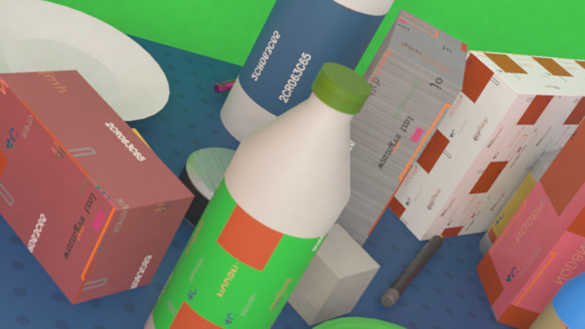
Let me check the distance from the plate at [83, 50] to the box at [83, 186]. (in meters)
0.302 m
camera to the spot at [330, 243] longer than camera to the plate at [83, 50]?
No
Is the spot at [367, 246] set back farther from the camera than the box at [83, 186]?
Yes
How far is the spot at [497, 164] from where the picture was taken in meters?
0.866 m
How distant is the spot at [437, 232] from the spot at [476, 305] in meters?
0.082 m
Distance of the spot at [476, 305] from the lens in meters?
0.833 m
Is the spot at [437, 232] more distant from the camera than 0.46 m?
Yes
